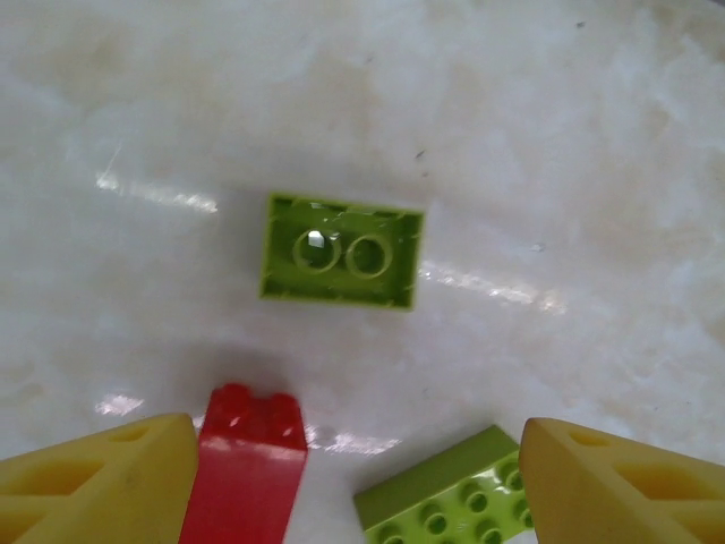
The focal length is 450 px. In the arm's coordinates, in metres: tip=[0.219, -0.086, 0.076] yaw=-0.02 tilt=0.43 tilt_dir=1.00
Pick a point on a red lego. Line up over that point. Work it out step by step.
Red lego: at (253, 444)
Spot straight below the gripper: (314, 355)
Offset right in the image ≈ -0.022 m
Offset up in the image ≈ -0.017 m
Image right, in the arm's axes = (cos(yaw), sin(yaw)) = (cos(-0.02), sin(-0.02)) = (1.000, -0.020)
Image up, in the arm's axes = (-sin(yaw), cos(yaw)) = (0.020, 1.000)
Move = offset right * image right + offset up * image up = -0.022 * (1.000, -0.020) + (-0.017) * (0.020, 1.000) = (-0.022, -0.017) m
Goal = tip + move = (0.219, -0.086) + (-0.022, -0.017) = (0.197, -0.103) m
Length of the move = sqrt((-0.022)^2 + (-0.017)^2) = 0.028 m
Lined up already (within 0.02 m)? 0.028 >= 0.02, so no
